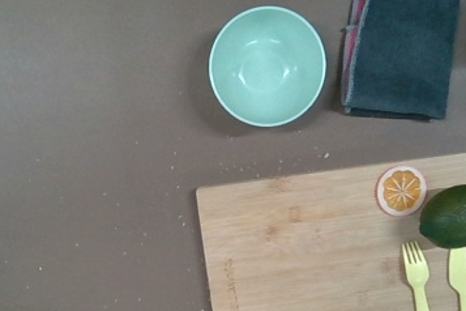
If someone blew on the green avocado from the side facing the middle of the photo, which way would it drift in the image, right or left?
A: right B: left
=> A: right
Suppose a half-photo thumbnail must include the part of the cutting board located at (310, 289). Which half, right or left, should it show?
A: left B: right
=> B: right
Which way should I slide the picture under the crop box to centre the cutting board located at (310, 289), left or right?
A: left B: right
=> A: left
